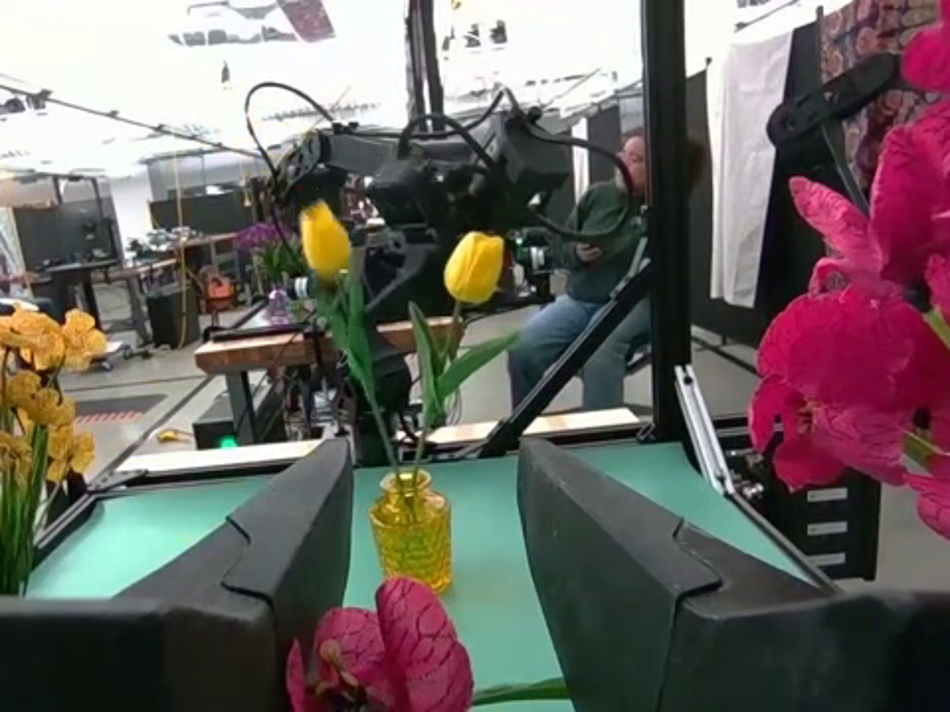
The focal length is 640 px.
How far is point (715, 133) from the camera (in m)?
3.503
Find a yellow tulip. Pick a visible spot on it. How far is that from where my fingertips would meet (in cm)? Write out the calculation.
Where the fingertips would meet: at (443, 474), depth ~ 11.0 cm
Yellow tulip: at (474, 266), depth ~ 45.4 cm
Ahead = object depth - fingertip depth = 45.4 - 11.0 = 34.4 cm
Right of the fingertips ~ 5.3 cm
Down from the fingertips ~ -8.7 cm
Total distance = sqrt(ahead**2 + right**2 + down**2) = sqrt(34.4**2 + 5.3**2 + (-8.7)**2) = 35.9 cm
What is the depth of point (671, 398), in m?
0.756
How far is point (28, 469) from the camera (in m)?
0.344
